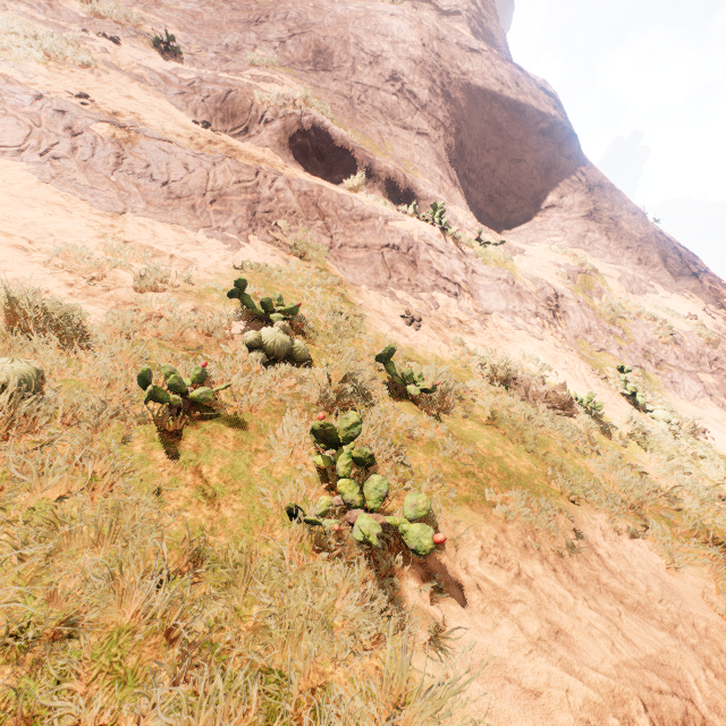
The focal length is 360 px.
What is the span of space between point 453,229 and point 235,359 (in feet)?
21.1

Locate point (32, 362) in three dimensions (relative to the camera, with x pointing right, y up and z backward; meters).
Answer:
(-1.95, 0.00, -2.14)

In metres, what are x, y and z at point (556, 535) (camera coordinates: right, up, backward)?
(1.42, -1.27, -2.67)

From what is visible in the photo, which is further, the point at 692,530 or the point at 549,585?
the point at 692,530

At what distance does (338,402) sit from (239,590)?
5.78 ft

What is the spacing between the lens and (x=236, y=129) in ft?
26.7

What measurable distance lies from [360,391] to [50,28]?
1095 centimetres

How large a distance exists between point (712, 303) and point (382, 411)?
20.5m

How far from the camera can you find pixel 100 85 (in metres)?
6.68

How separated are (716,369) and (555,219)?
8.23 meters

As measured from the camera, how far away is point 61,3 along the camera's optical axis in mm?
8648

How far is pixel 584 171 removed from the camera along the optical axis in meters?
17.5

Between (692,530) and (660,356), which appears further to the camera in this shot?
(660,356)

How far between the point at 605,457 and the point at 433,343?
2640 mm

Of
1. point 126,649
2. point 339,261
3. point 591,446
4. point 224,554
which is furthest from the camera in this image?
point 339,261

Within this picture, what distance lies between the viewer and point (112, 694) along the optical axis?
1.11m

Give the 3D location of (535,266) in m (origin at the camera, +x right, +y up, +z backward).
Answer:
(5.00, 2.80, -10.49)

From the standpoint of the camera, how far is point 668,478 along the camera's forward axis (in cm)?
450

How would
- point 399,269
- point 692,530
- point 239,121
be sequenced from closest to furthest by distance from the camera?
point 692,530, point 399,269, point 239,121

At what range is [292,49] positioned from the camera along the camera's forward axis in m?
11.3

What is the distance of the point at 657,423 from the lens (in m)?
6.84

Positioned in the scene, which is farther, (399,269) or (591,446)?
(399,269)

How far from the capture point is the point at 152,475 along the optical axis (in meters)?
1.86
